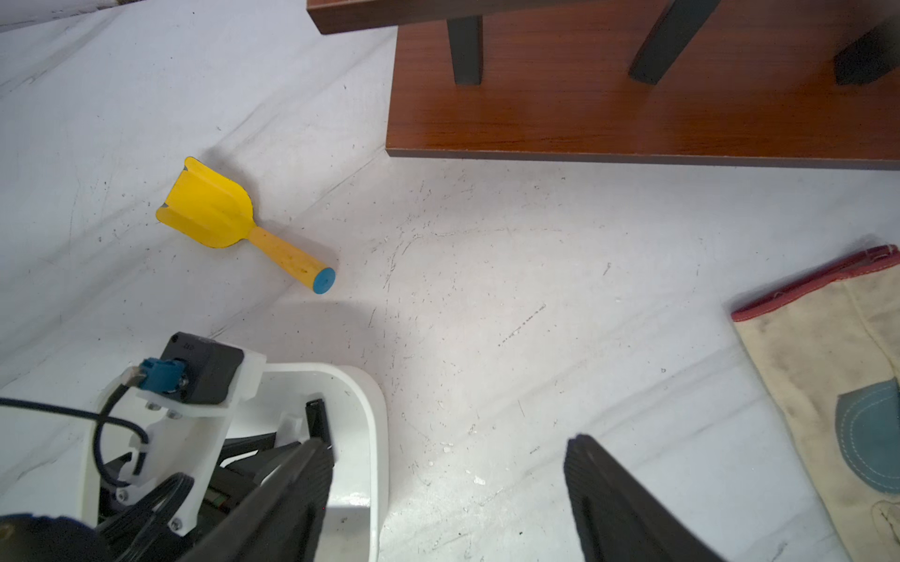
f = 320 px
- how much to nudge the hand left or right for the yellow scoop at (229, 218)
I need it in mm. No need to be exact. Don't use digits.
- Left by two hundred twenty-eight millimetres.
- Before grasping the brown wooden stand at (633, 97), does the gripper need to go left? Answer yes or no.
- No.
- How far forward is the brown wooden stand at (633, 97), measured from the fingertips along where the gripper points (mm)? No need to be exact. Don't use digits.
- Two hundred fifty-five millimetres.
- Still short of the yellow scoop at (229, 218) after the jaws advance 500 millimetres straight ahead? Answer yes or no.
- No.
